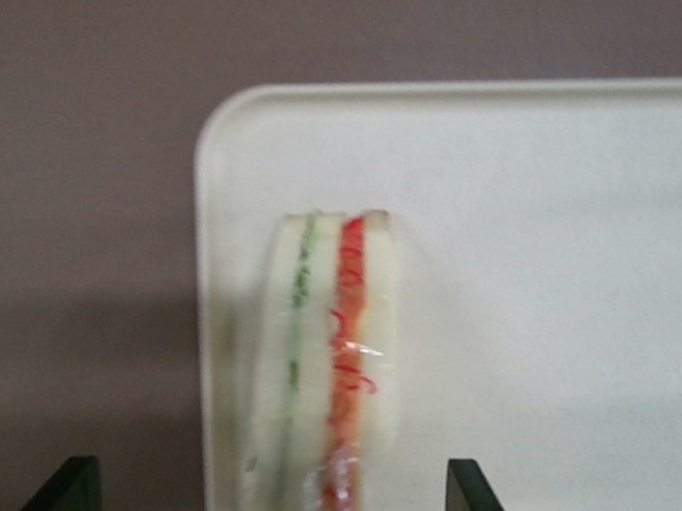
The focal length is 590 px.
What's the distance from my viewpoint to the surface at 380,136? Roughly 10.3 inches from the viewpoint.
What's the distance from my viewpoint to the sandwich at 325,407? Roughly 8.2 inches from the viewpoint.
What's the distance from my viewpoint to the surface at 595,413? Roughly 10.5 inches from the viewpoint.
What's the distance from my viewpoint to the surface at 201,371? Roughly 10.6 inches from the viewpoint.
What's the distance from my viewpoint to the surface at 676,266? Roughly 10.3 inches from the viewpoint.
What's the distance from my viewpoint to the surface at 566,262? Roughly 10.3 inches from the viewpoint.
